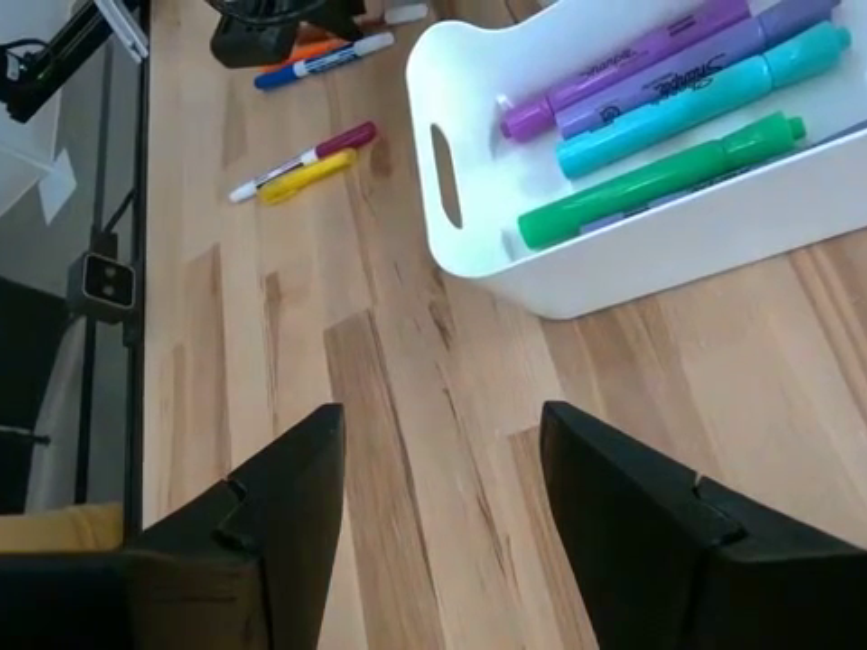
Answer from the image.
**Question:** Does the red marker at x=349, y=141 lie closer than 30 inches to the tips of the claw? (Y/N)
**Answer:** Y

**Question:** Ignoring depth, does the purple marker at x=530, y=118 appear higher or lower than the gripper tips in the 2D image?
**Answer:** higher

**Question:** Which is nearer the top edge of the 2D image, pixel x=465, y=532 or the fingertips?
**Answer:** the fingertips

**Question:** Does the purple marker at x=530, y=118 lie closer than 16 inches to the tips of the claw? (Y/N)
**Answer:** Y

